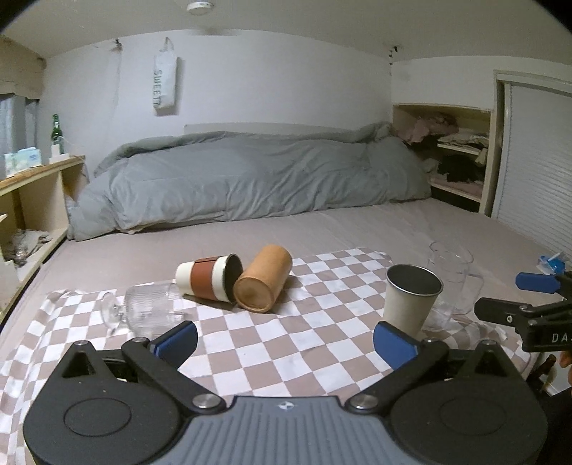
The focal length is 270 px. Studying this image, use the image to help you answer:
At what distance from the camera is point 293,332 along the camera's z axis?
0.380 metres

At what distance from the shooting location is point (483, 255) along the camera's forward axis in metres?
0.769

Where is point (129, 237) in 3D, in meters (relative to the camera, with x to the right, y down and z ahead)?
(-0.575, -0.085, 0.860)

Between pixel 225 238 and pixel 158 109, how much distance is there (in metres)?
0.837

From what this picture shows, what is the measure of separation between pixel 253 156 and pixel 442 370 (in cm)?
121.6

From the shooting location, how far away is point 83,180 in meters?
1.035

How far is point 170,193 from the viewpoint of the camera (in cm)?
92.8

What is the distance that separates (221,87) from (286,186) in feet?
2.195

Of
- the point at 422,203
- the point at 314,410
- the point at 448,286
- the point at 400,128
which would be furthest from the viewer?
the point at 400,128

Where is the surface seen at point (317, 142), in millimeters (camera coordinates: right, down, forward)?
(169, -636, 1342)

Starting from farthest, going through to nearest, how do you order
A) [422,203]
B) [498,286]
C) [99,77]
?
[422,203] > [99,77] > [498,286]

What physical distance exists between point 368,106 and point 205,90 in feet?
3.435

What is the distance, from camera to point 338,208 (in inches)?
48.34

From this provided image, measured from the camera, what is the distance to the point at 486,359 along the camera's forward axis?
7.4 cm

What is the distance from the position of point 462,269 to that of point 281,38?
152.0cm

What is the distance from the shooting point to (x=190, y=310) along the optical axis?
41.5cm

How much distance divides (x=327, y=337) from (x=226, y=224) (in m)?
0.755

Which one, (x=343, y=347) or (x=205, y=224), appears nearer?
(x=343, y=347)

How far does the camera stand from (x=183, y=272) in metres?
0.426

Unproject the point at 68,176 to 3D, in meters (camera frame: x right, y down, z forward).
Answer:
(-1.103, -0.426, 0.961)

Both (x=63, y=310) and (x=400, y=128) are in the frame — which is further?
(x=400, y=128)

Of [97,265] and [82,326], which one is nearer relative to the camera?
[82,326]

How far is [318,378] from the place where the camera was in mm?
304
